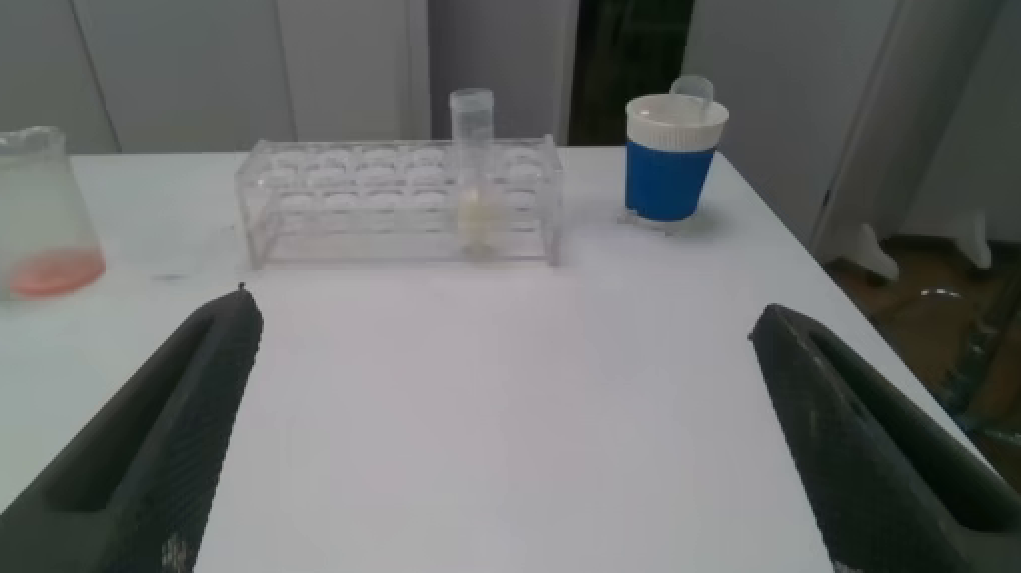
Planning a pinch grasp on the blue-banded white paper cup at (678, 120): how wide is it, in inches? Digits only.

2.5

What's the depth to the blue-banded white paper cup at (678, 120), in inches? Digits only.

20.0

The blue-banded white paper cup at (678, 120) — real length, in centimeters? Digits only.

11.0

